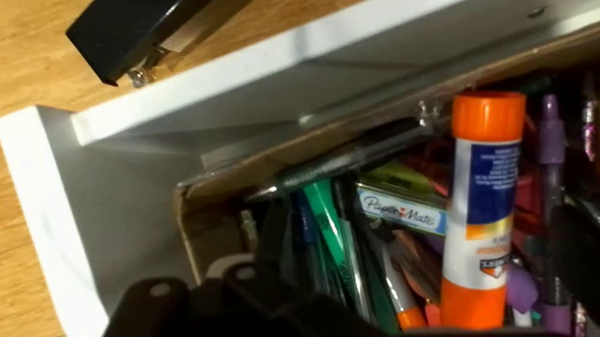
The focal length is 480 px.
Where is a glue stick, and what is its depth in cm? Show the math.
Location: (487, 112)
Opposite edges: (448, 208), (512, 212)
Apparent size = √((512 - 448)² + (212 - 208)²) = 64 px
True size ≈ 2.3 cm
Distance = focal length · true size / apparent size = 480 · 2.3 / 64 = 17.2 cm
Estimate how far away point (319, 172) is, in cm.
21.5
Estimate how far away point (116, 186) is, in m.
0.19
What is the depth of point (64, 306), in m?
0.16
